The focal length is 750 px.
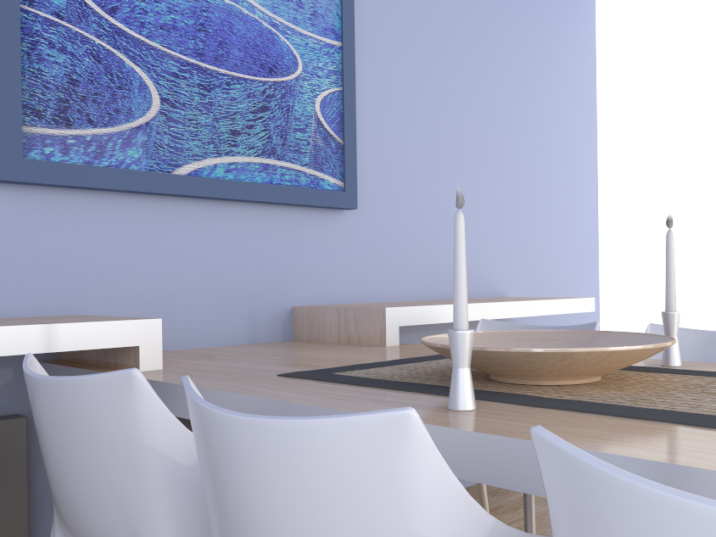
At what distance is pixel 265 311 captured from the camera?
102 inches

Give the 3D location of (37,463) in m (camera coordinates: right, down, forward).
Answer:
(-0.87, 0.53, 2.06)

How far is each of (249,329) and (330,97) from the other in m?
0.88

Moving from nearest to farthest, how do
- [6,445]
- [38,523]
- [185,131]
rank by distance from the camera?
[6,445], [38,523], [185,131]

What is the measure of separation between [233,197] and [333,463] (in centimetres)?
175

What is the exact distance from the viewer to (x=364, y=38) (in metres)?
2.95

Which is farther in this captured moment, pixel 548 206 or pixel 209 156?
pixel 548 206

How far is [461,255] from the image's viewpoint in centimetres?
116

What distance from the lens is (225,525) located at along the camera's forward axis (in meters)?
0.94

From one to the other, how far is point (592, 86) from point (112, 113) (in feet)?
9.47

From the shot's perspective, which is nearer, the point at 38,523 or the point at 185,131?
the point at 38,523

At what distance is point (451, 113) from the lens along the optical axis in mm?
3312

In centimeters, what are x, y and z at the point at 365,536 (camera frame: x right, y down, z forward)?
(1, 28, 78)

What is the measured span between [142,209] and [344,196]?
765 millimetres

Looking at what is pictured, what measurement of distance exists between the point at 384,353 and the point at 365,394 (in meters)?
0.78

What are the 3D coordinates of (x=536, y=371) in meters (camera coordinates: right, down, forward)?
(0.32, 0.18, 1.33)

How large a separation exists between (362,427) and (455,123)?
8.93ft

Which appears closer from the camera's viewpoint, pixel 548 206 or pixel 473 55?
pixel 473 55

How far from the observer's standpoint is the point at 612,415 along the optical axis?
107 centimetres

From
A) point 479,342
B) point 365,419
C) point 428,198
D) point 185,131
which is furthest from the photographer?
point 428,198

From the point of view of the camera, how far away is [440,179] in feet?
10.7

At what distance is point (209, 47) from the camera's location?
7.83ft

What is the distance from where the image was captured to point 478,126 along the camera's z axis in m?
3.44
